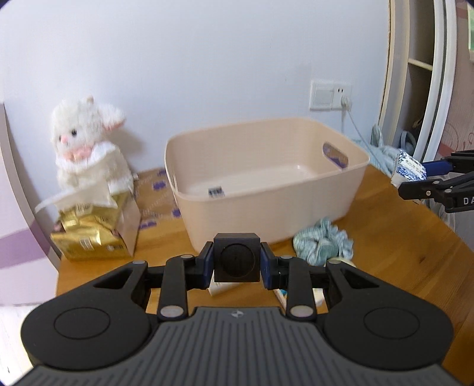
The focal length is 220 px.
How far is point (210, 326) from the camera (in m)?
0.054
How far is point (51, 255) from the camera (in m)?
0.407
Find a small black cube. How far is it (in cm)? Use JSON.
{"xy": [236, 251], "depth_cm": 13.7}
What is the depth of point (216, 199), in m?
0.226
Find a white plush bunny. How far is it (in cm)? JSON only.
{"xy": [86, 158], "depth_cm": 31.5}
